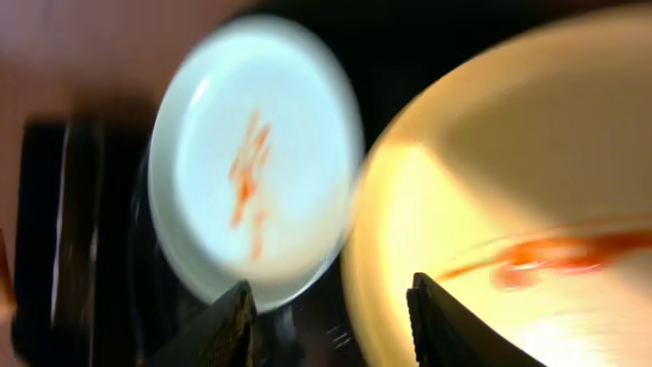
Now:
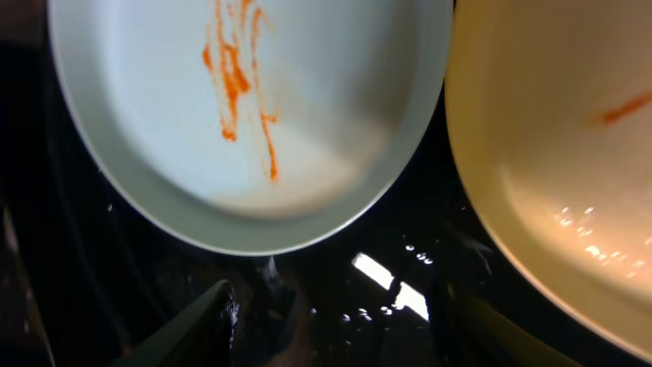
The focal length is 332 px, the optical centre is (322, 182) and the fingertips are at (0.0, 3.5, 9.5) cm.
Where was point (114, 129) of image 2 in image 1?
[171, 199]
